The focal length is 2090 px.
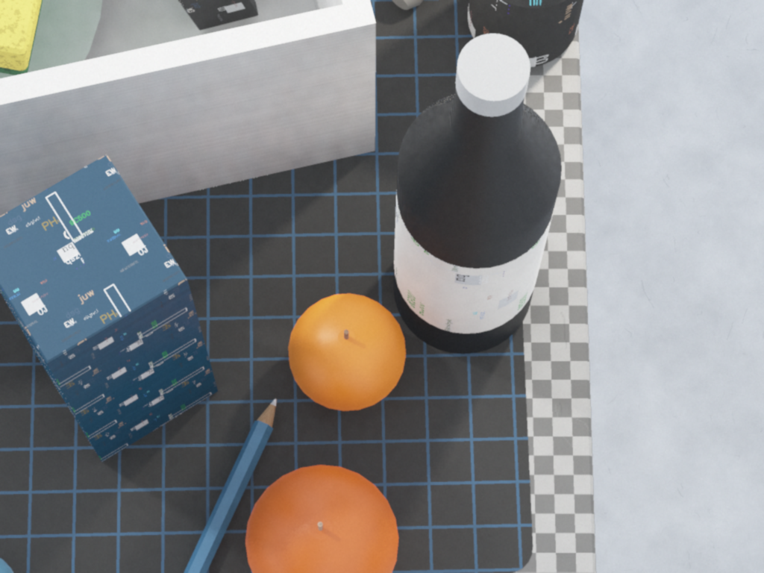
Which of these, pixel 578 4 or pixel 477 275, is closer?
pixel 477 275

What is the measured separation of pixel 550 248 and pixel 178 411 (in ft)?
0.73

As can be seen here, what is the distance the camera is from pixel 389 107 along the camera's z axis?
1177mm

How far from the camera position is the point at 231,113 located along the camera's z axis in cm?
107.0

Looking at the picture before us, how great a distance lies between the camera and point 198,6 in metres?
1.15

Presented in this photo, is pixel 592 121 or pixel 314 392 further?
pixel 592 121

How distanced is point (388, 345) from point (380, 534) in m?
0.10

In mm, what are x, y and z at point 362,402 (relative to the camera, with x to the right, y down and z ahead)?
(-10, 60, 1090)

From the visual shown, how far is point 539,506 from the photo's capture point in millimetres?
1110

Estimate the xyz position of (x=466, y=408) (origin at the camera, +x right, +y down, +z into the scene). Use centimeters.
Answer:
(4.6, 6.6, 112.5)

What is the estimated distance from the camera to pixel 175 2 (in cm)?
119.3

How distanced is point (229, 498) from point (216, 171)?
7.07 inches

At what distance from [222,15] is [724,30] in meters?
0.95

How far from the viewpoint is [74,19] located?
46.03 inches

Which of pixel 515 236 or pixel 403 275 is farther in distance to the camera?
pixel 403 275

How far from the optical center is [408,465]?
1116 mm

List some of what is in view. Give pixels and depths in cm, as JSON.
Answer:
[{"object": "box", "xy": [104, 307], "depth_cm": 93.3}]

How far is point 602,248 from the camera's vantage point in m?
1.95
